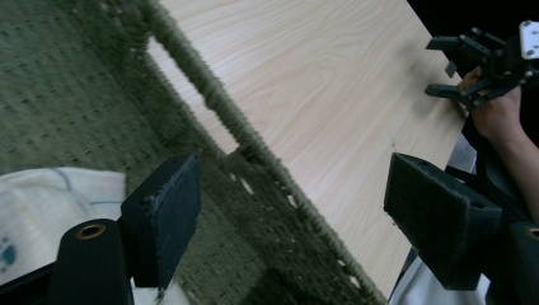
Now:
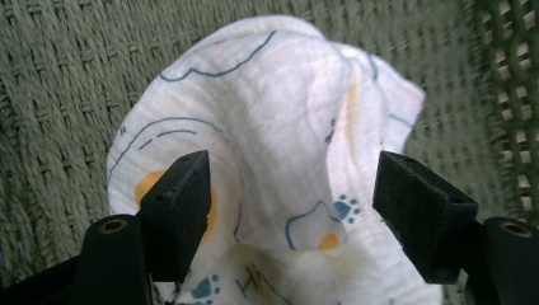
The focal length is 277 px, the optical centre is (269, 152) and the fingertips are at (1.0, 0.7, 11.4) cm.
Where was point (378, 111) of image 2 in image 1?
[68, 209]
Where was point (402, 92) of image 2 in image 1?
[101, 181]
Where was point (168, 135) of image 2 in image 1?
out of view
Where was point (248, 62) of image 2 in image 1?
out of view
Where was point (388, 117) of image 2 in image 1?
[91, 205]
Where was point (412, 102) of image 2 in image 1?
[113, 185]
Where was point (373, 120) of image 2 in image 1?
[66, 218]
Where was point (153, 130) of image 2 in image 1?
out of view
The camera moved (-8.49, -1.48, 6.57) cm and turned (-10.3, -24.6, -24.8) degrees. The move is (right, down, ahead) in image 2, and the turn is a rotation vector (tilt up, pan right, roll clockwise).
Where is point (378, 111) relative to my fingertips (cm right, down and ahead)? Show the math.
Same point in image 1: (68, 209)
Lens distortion: small
Without the rotation = (68, 209) rotated by (10.3, 24.6, 24.8) degrees = (216, 103)
Parallax in x = 216 − 378 = -162 px
Pixels from centre = 216 − 269 = -53 px
Depth = (focal length × move right − pixels from centre × move ahead) ÷ parallax = (277 × (-8.49) − (-53) × 6.57) ÷ (-162) = (-2351.73 − (-348.21)) ÷ (-162) = -2003.52 ÷ (-162) = 12.4 cm
Right of the camera = (x − centre x) × depth ÷ focal length = (378 − 269) × 12.4 ÷ 277 = 4.9 cm
Down from the camera = (y − centre y) × depth ÷ focal length = (111 − 152) × 12.4 ÷ 277 = -1.8 cm
From the fingertips = (right, down, depth) − fingertips = (4.9, -1.8, 12.4) − (1.0, 0.7, 11.4) = (3.9, -2.5, 1.0) cm
Would the fingertips close on that exact spot? no
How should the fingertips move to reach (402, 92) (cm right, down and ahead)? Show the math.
Same point in image 1: (101, 181)
Lens distortion: small
Without the rotation = (101, 181) rotated by (10.3, 24.6, 24.8) degrees = (245, 91)
Parallax in x = 245 − 402 = -157 px
Pixels from centre = 245 − 269 = -24 px
Depth = (focal length × move right − pixels from centre × move ahead) ÷ parallax = (277 × (-8.49) − (-24) × 6.57) ÷ (-157) = (-2351.73 − (-157.68)) ÷ (-157) = -2194.05 ÷ (-157) = 14.0 cm
Right of the camera = (x − centre x) × depth ÷ focal length = (402 − 269) × 14.0 ÷ 277 = 6.7 cm
Down from the camera = (y − centre y) × depth ÷ focal length = (92 − 152) × 14.0 ÷ 277 = -3.0 cm
From the fingertips = (right, down, depth) − fingertips = (6.7, -3.0, 14.0) − (1.0, 0.7, 11.4) = (5.7, -3.7, 2.6) cm
Would the fingertips close on that exact spot? no
